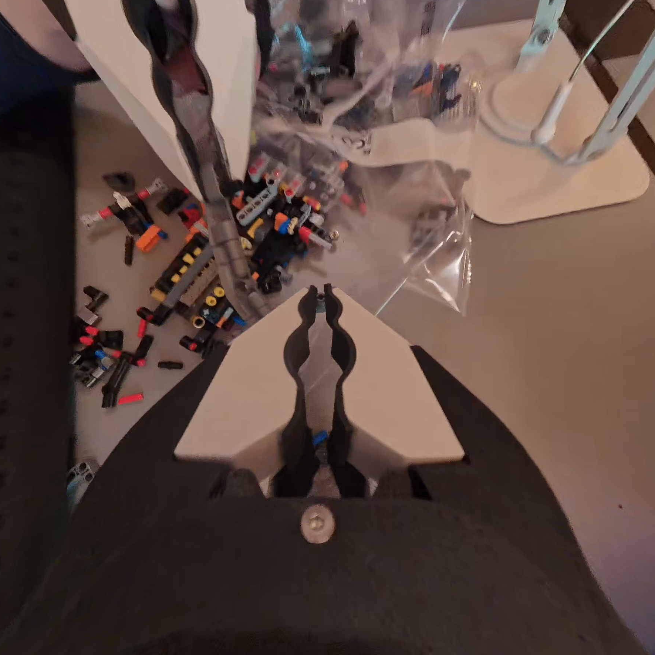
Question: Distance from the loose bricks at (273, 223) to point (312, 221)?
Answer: Best guess: 1.3 inches.

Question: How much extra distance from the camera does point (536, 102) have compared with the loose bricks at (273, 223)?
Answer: Point (536, 102) is farther by 1.4 inches.

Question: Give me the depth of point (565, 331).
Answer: Looks like 9.1 inches.

